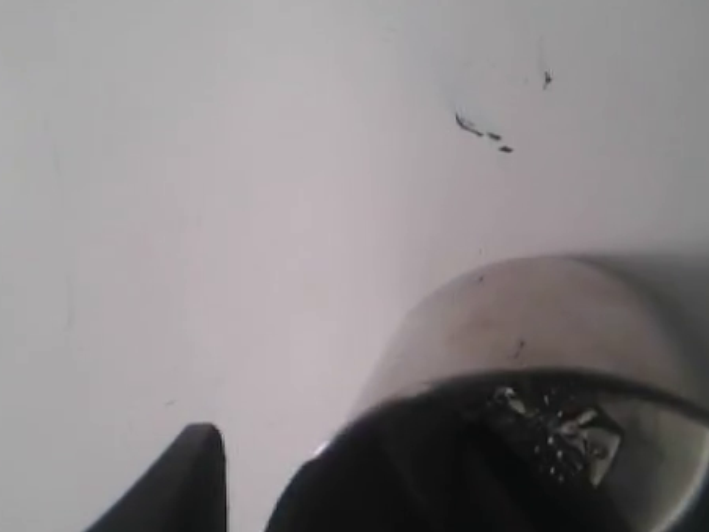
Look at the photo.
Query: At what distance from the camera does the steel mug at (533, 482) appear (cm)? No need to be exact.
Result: 10cm
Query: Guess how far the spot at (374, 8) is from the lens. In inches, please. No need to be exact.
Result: 7in
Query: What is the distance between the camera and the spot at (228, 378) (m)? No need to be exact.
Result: 0.19m
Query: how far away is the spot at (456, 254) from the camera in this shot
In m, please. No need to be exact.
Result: 0.18m
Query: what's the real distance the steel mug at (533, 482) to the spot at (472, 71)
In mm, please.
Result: 99mm
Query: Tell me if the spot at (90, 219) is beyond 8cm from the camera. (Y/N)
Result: Y
